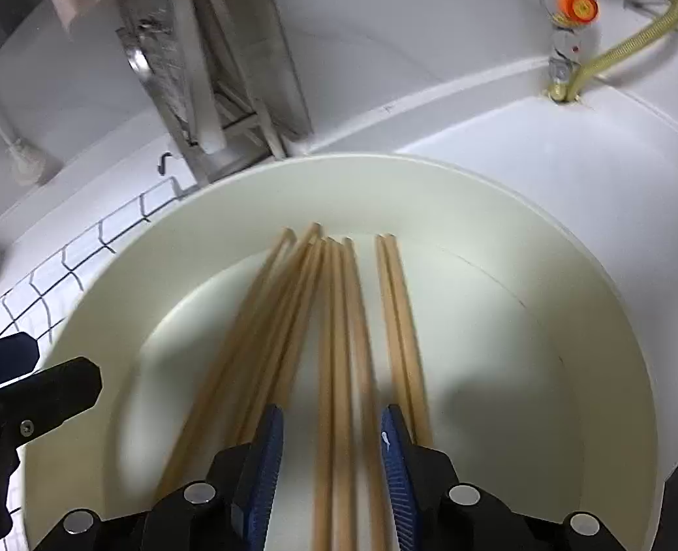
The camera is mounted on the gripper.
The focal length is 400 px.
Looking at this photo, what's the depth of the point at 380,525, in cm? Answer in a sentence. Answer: From the viewpoint of this photo, the point at 380,525 is 14.6 cm away.
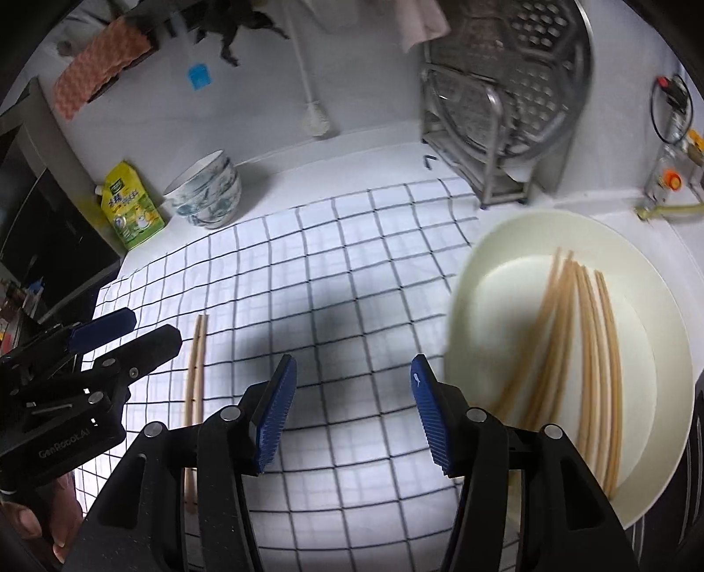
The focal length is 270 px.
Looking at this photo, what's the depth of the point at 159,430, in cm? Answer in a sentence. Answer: From the viewpoint of this photo, the point at 159,430 is 6.1 cm away.
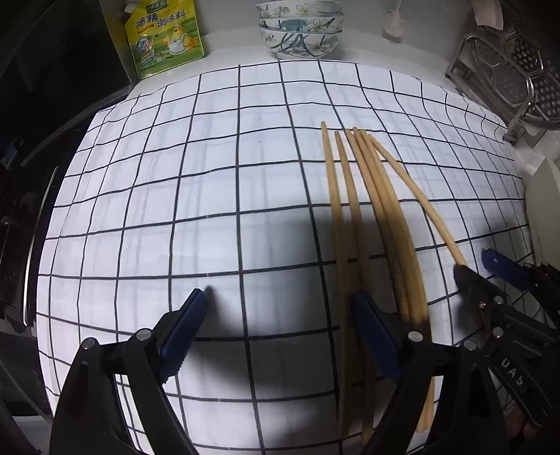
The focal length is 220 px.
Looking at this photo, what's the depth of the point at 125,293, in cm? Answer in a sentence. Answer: From the viewpoint of this photo, the point at 125,293 is 11.5 cm away.
